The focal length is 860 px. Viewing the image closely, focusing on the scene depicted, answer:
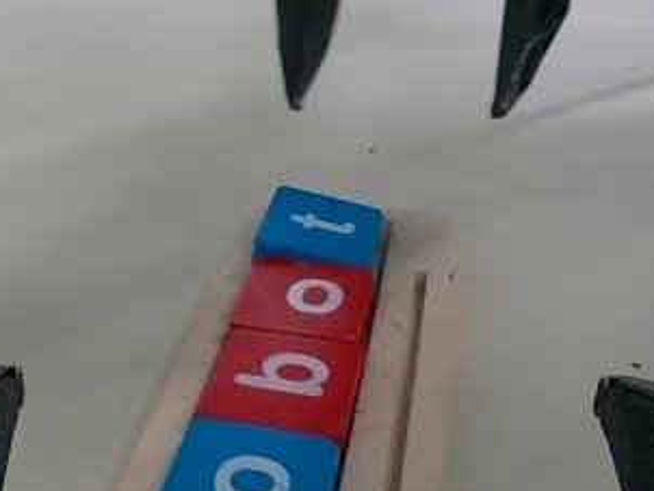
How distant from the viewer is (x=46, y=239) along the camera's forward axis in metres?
0.254

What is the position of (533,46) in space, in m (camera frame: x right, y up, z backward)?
(0.059, 0.056, -0.258)

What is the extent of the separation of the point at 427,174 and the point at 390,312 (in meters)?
0.088

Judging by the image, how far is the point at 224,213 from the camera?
0.880 feet

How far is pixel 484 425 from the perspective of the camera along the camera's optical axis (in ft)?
0.645

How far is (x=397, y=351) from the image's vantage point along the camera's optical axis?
0.681 feet

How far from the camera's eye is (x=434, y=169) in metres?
0.300

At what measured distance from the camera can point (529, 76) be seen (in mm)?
265

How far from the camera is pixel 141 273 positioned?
0.241 m

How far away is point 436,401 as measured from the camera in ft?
0.623

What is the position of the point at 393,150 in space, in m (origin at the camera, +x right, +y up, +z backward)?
(0.023, 0.033, -0.310)

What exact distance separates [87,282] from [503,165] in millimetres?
150

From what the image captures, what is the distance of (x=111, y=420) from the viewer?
0.196 m

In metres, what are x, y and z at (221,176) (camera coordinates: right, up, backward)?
(-0.035, 0.023, -0.290)
